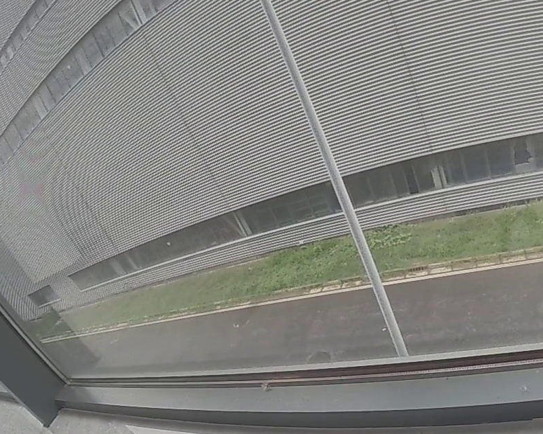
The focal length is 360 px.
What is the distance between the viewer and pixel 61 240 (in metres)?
0.704

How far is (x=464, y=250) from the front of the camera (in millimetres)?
391

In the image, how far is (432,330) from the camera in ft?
1.502

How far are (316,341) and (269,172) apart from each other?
28.5cm

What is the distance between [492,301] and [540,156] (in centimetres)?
20.1

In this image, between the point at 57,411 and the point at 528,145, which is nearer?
the point at 528,145

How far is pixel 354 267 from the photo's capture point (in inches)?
18.38

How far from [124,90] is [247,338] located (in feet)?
1.435

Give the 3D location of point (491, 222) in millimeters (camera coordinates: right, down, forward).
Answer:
(249, -3, 363)

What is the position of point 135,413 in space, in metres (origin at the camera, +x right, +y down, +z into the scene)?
(-0.359, 0.457, 0.793)

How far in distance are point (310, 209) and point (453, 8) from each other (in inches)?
10.86

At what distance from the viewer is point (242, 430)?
23.87 inches

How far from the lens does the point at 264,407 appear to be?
573mm

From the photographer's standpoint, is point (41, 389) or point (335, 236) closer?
point (335, 236)

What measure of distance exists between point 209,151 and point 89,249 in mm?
366

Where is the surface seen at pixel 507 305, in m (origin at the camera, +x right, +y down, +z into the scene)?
(0.308, 0.107, 0.392)

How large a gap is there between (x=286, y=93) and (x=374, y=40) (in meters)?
0.111

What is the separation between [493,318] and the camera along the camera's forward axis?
408 mm

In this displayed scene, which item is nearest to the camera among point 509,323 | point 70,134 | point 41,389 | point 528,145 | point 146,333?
point 528,145

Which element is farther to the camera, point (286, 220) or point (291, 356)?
point (291, 356)

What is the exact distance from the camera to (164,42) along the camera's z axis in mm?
434

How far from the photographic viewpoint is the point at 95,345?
871 mm

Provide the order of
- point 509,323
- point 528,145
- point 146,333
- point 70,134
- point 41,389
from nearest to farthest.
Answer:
1. point 528,145
2. point 509,323
3. point 70,134
4. point 146,333
5. point 41,389
